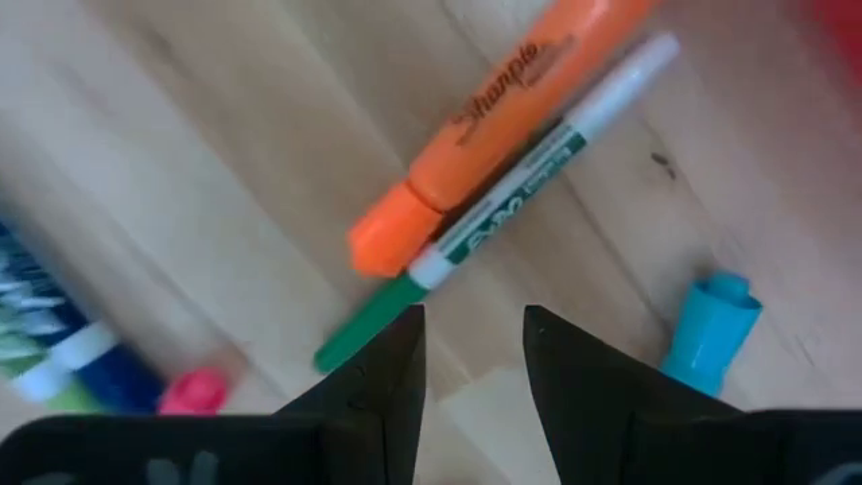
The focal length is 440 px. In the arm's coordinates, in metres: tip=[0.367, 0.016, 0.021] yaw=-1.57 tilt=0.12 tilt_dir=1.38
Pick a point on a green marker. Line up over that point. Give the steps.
Green marker: pixel (585, 121)
Going straight down, the gripper lands at: (478, 273)
Error right in the picture ~ 0.025 m
Error up in the picture ~ 0.046 m
Picture right, in the arm's axes = (cos(yaw), sin(yaw)) = (cos(-1.57), sin(-1.57)) = (0.001, -1.000)
Picture up, in the arm's axes = (-sin(yaw), cos(yaw)) = (1.000, 0.001)
Move = error right * picture right + error up * picture up = 0.025 * (0.001, -1.000) + 0.046 * (1.000, 0.001) = (0.046, -0.025) m
Target = tip + move = (0.367, 0.016) + (0.046, -0.025) = (0.413, -0.009) m
Length of the move = sqrt(0.046**2 + (-0.025)**2) = 0.052 m
Lined up to begin with (within 0.02 m)? 0.052 >= 0.02, so no
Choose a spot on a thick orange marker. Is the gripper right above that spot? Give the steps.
Thick orange marker: pixel (582, 28)
Going straight down, the gripper lands at: (478, 273)
Error right in the picture ~ 0.021 m
Error up in the picture ~ 0.067 m
Picture right, in the arm's axes = (cos(yaw), sin(yaw)) = (cos(-1.57), sin(-1.57)) = (0.001, -1.000)
Picture up, in the arm's axes = (-sin(yaw), cos(yaw)) = (1.000, 0.001)
Move = error right * picture right + error up * picture up = 0.021 * (0.001, -1.000) + 0.067 * (1.000, 0.001) = (0.067, -0.021) m
Target = tip + move = (0.367, 0.016) + (0.067, -0.021) = (0.434, -0.005) m
Length of the move = sqrt(0.067**2 + (-0.021)**2) = 0.070 m
Lined up (within 0.02 m)? 0.070 >= 0.02, so no
